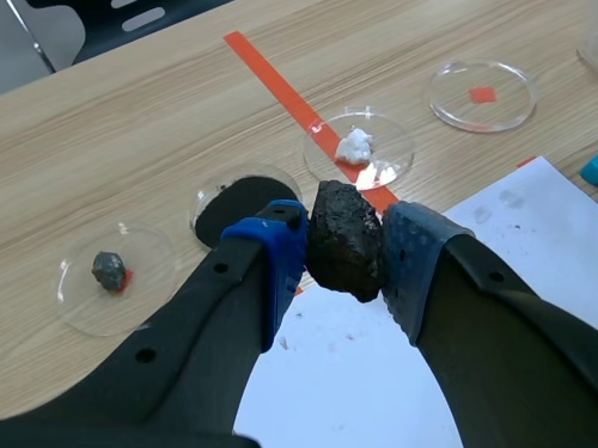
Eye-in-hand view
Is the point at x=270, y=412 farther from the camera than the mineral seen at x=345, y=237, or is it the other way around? the point at x=270, y=412
